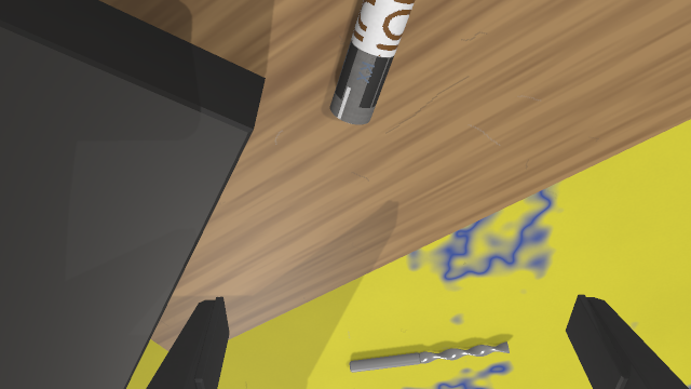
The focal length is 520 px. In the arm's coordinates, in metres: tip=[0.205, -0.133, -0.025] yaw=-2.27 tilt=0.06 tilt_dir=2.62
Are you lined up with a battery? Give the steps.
Battery: pixel (369, 58)
Going straight down, the gripper lands at: (372, 119)
Error right in the image ≈ -0.002 m
Error up in the image ≈ 0.021 m
Image right, in the arm's axes = (cos(yaw), sin(yaw)) = (cos(-2.27), sin(-2.27)) = (-0.644, -0.765)
Image up, in the arm's axes = (-sin(yaw), cos(yaw)) = (0.765, -0.644)
Move = error right × image right + error up × image up = -0.002 × (-0.644, -0.765) + 0.021 × (0.765, -0.644) = (0.017, -0.012) m
Target = tip + move = (0.205, -0.133) + (0.017, -0.012) = (0.222, -0.145) m
Length of the move = √(0.017² + (-0.012)²) = 0.021 m
Lined up (within 0.02 m)? 0.021 ≥ 0.02, so no
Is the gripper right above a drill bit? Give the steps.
Drill bit: pixel (423, 358)
Going straight down, the gripper lands at: (372, 119)
Error right in the image ≈ 0.023 m
Error up in the image ≈ -0.102 m
Image right, in the arm's axes = (cos(yaw), sin(yaw)) = (cos(-2.27), sin(-2.27)) = (-0.644, -0.765)
Image up, in the arm's axes = (-sin(yaw), cos(yaw)) = (0.765, -0.644)
Move = error right × image right + error up × image up = 0.023 × (-0.644, -0.765) + (-0.102) × (0.765, -0.644) = (-0.093, 0.048) m
Target = tip + move = (0.205, -0.133) + (-0.093, 0.048) = (0.112, -0.085) m
Length of the move = √((-0.093)² + 0.048²) = 0.105 m
Lined up (within 0.02 m)? 0.105 ≥ 0.02, so no
